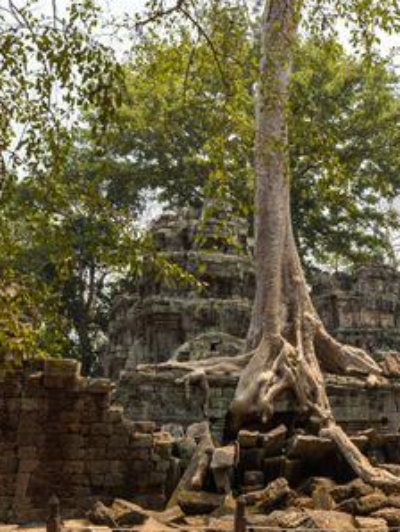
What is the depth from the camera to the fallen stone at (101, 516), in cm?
714.8
